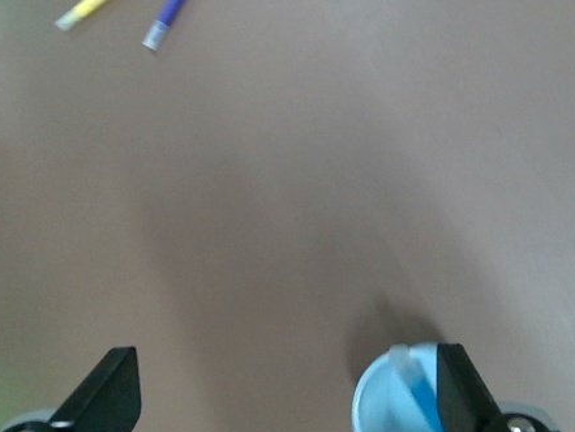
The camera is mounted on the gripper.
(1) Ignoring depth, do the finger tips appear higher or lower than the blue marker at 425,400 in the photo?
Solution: Higher.
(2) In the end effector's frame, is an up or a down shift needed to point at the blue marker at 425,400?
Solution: Down.
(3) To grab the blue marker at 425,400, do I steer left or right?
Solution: Right.
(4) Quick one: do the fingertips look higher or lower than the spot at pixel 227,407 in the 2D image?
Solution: Higher.
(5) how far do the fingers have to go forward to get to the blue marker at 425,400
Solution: Around 19.1 cm.
